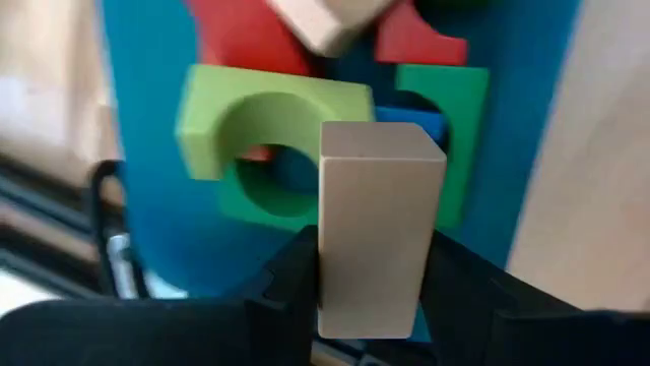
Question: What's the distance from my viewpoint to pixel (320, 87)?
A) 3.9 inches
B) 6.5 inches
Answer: A

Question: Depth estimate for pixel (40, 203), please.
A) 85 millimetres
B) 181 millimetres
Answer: B

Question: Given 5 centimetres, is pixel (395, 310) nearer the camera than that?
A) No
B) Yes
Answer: A

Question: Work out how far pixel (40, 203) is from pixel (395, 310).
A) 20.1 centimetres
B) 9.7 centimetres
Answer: A

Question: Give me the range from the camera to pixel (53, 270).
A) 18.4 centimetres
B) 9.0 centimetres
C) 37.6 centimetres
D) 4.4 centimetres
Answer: A

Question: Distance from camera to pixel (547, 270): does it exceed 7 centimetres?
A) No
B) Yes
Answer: B

